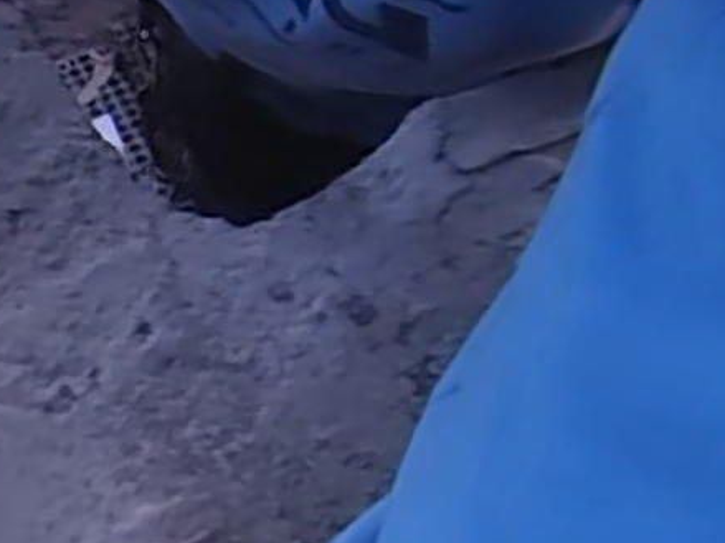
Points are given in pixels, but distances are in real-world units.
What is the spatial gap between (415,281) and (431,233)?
1.3 cm

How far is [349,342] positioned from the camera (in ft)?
0.785

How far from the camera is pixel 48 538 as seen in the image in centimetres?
21.2

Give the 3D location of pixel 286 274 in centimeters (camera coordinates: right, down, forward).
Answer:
(-1.5, 0.1, 25.2)

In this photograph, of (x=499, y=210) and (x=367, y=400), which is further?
(x=499, y=210)

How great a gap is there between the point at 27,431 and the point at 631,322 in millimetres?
129

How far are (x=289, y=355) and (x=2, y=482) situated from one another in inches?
2.32

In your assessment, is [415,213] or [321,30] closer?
[415,213]

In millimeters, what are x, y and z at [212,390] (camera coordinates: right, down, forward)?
(-28, 23, 235)

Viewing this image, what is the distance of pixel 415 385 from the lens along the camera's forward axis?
0.776 feet

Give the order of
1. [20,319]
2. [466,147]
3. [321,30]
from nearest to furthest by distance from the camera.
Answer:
[20,319], [466,147], [321,30]

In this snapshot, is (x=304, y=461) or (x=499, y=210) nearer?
(x=304, y=461)

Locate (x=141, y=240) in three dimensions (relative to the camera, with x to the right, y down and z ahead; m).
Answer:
(-0.046, -0.006, 0.256)

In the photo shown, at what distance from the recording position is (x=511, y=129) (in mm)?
276

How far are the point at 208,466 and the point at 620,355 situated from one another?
0.352 feet

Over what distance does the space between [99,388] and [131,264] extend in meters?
0.031

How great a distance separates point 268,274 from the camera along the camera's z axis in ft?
0.830

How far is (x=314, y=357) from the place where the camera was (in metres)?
0.239

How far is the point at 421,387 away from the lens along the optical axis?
236mm

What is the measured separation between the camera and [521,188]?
266mm

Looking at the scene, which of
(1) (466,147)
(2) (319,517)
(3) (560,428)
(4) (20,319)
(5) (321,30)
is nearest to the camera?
(3) (560,428)

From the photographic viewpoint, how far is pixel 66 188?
0.265m

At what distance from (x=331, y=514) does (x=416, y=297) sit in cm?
4.9
